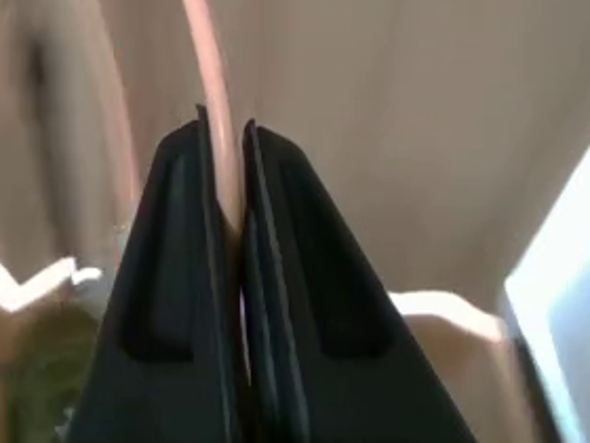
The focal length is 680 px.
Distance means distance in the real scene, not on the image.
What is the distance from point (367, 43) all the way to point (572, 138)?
335mm

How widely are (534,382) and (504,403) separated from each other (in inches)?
2.47

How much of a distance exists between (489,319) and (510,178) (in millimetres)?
318

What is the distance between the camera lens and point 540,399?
1.269 metres

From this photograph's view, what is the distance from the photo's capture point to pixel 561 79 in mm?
1025

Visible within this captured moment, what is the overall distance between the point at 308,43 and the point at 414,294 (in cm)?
66.0

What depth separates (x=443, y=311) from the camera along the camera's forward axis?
1.376 meters

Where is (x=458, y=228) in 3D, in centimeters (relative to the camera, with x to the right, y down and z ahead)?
(28.1, 1.1, 127.8)

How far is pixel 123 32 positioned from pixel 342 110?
351 millimetres

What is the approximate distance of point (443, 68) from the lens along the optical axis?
1011 mm

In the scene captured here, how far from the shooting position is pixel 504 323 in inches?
54.10

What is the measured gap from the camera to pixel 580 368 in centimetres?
117.2

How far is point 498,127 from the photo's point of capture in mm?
1118

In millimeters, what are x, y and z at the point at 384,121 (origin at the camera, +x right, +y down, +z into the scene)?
(133, -154, 1081)

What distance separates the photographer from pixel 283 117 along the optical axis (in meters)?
1.047

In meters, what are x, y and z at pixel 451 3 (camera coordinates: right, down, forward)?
(0.204, -0.290, 0.936)

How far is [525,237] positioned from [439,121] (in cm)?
29.6

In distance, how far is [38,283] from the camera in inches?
48.86
